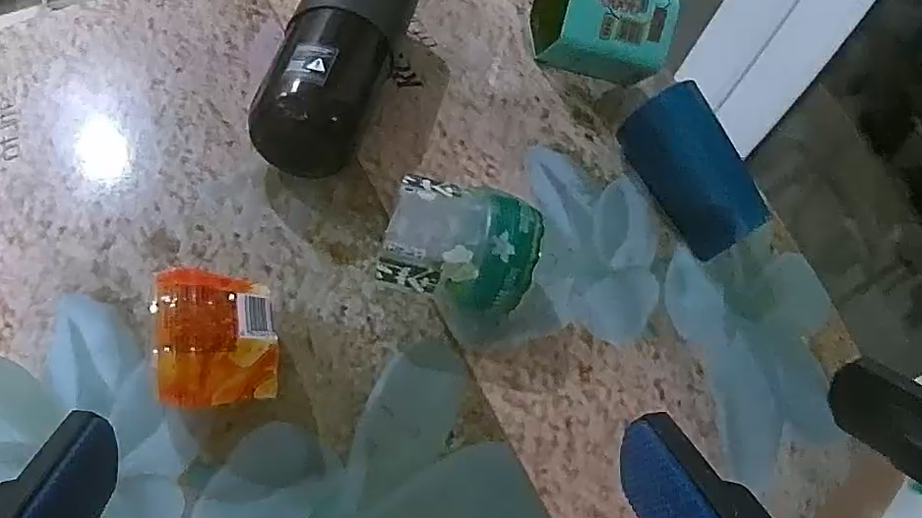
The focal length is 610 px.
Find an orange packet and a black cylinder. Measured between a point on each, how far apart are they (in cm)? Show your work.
Orange packet: pixel (218, 348), depth ≈ 25.0 cm
Black cylinder: pixel (328, 73), depth ≈ 32.7 cm
Offset across the image ≈ 14.6 cm
Depth offset = 32.7 - 25.0 = 7.7 cm
Distance = sqrt(offset across the image^2 + depth offset^2) = sqrt(14.6^2 + 7.7^2) = 16.5 cm
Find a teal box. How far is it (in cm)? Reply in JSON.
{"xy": [606, 11], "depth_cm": 39.8}
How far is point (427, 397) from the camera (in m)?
0.315
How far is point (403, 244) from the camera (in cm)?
29.7
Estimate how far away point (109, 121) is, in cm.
37.0
